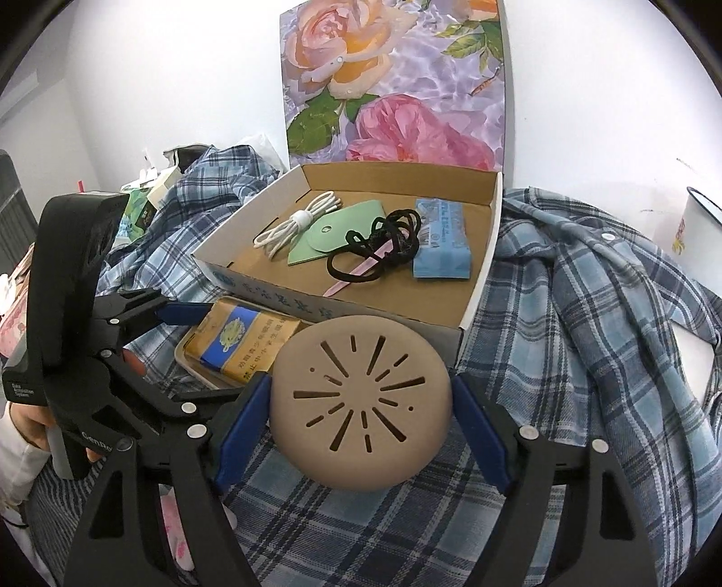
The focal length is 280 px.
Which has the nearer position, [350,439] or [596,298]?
[350,439]

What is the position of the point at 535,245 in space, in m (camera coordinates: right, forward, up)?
(0.136, 0.182, 0.045)

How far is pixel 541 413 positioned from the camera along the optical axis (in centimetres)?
11.5

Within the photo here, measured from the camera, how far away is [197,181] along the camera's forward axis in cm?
35.8

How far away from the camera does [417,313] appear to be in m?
0.179

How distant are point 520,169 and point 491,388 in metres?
0.281

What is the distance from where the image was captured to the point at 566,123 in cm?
19.6

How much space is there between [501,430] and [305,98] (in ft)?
1.316

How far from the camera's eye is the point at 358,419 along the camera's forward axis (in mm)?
102

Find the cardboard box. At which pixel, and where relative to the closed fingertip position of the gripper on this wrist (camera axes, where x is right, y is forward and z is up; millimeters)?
(483, 270), offset (66, 12, 54)

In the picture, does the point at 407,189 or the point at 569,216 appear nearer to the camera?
the point at 569,216

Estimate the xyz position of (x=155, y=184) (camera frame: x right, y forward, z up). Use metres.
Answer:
(-0.402, 0.395, 0.230)

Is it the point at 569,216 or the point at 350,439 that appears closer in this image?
the point at 350,439

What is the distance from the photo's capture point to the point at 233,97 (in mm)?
385

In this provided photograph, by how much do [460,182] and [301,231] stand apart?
16.5cm

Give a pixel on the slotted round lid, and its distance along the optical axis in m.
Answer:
[361, 398], 0.108 m

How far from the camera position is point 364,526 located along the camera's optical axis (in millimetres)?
99

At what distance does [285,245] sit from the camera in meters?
0.264

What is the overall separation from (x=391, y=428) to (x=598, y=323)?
5.64 inches
